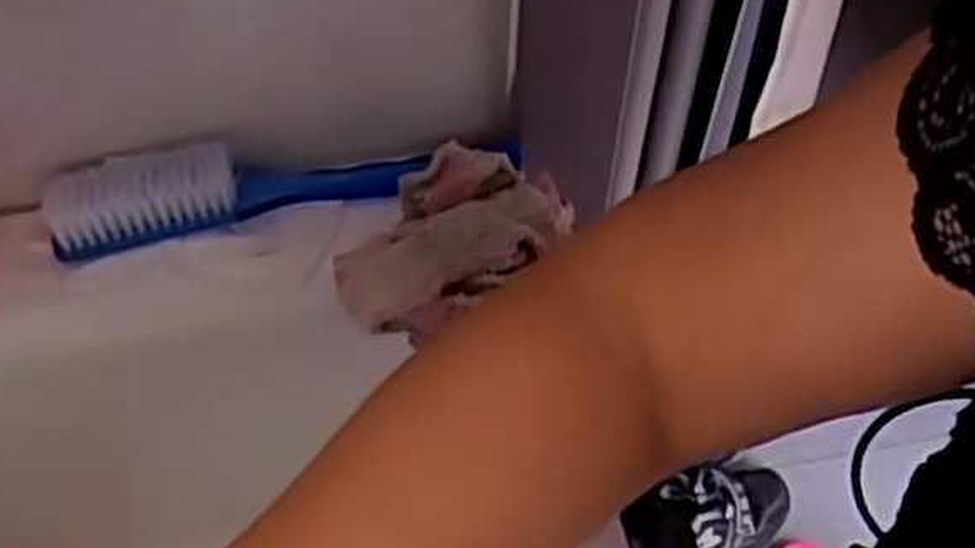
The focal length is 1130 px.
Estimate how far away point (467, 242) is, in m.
0.50
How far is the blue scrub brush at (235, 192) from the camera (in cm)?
56.0
